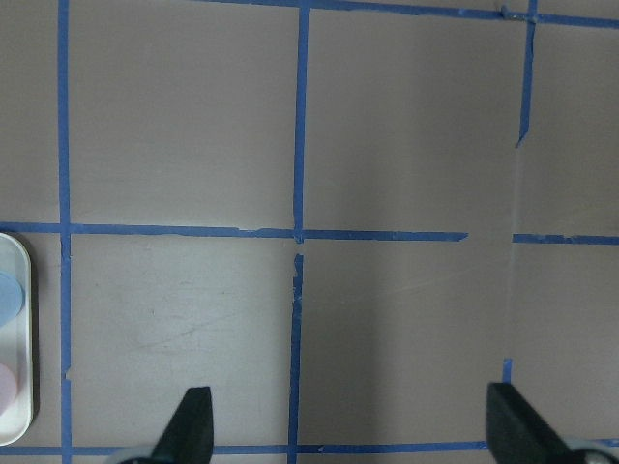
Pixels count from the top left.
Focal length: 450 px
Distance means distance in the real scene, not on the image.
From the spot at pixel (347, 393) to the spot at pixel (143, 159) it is 13.2 inches.
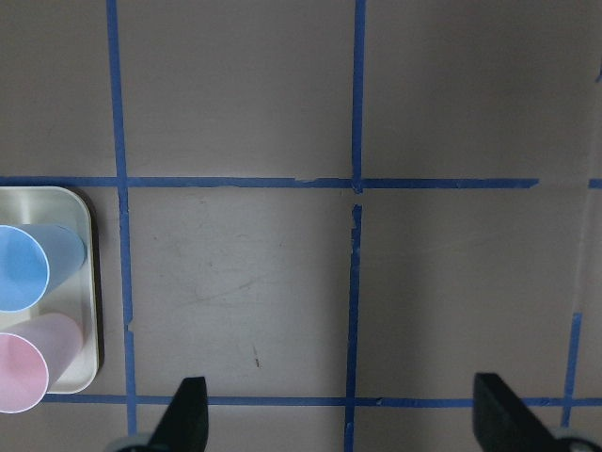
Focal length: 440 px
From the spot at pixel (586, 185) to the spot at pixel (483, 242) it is 4.7 inches.
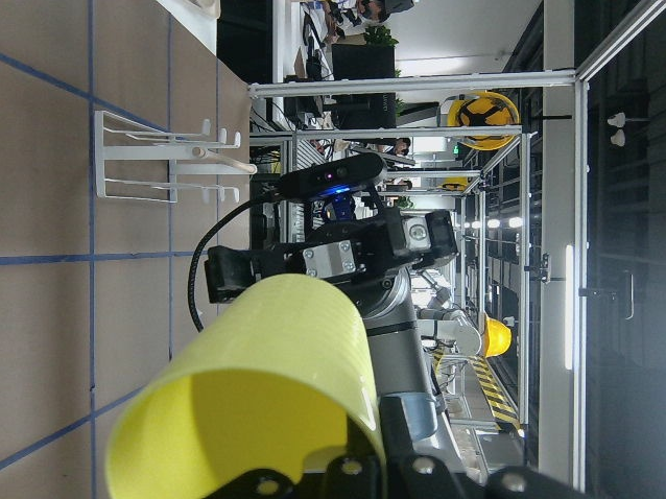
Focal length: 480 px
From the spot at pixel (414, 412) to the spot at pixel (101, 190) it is 22.6 inches.
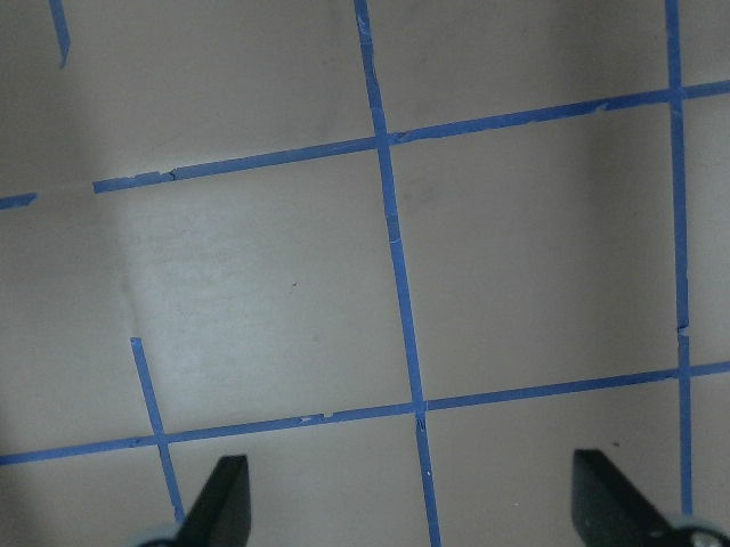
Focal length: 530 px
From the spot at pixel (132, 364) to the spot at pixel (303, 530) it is 9.1 inches.
